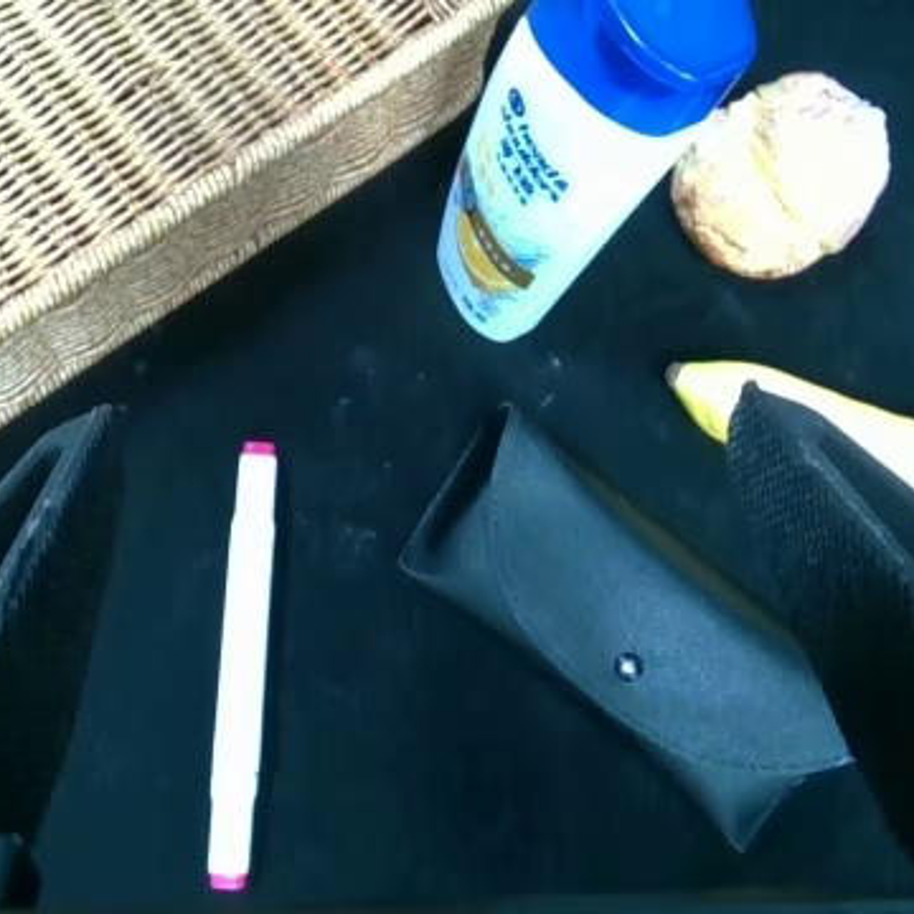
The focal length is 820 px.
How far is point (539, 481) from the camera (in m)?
0.281
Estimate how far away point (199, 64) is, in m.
0.334
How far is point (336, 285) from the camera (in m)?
0.328
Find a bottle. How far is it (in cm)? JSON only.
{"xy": [620, 67], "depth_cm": 17.9}
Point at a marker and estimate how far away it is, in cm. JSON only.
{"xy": [242, 661], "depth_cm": 28.8}
